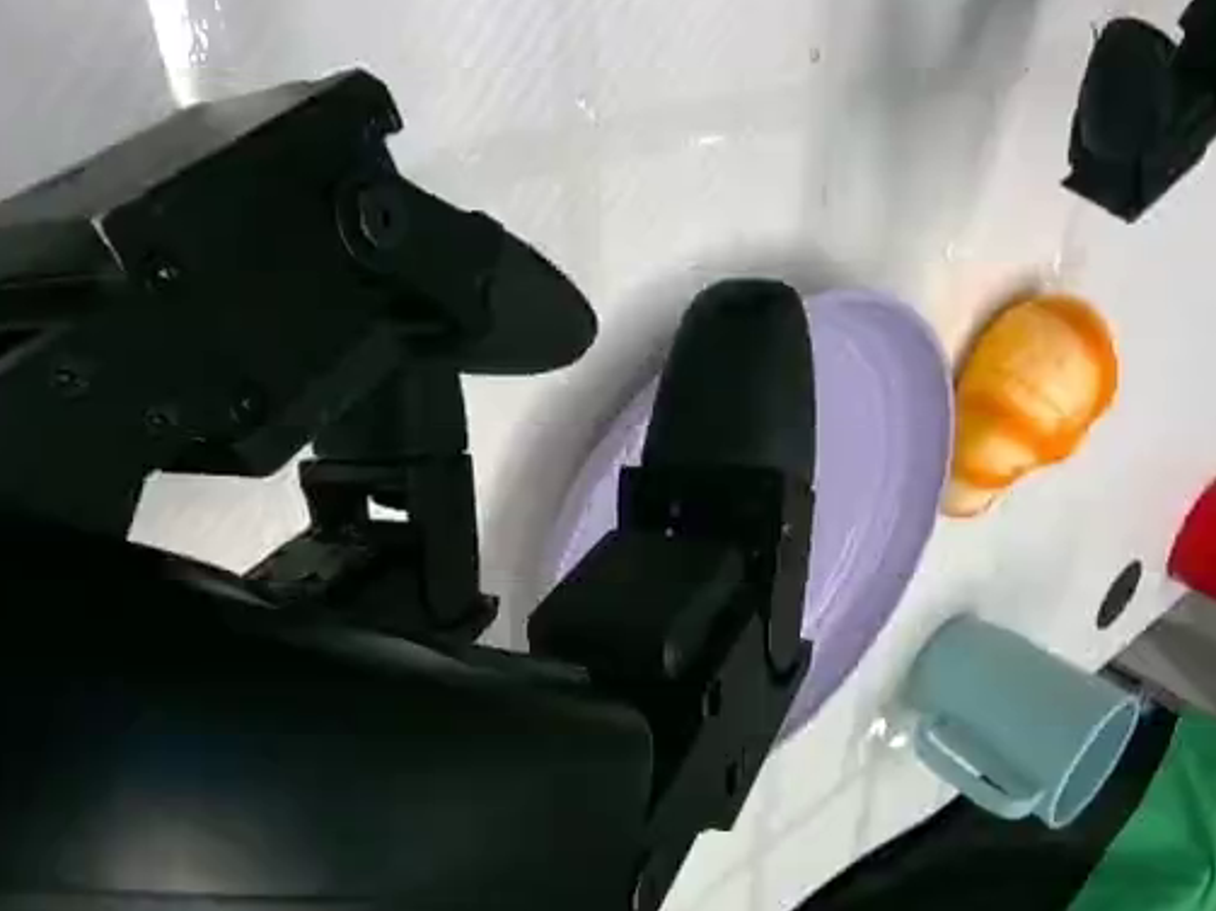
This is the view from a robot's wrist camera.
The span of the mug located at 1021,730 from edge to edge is 0.115 m.
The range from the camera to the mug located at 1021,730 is 0.469 m.
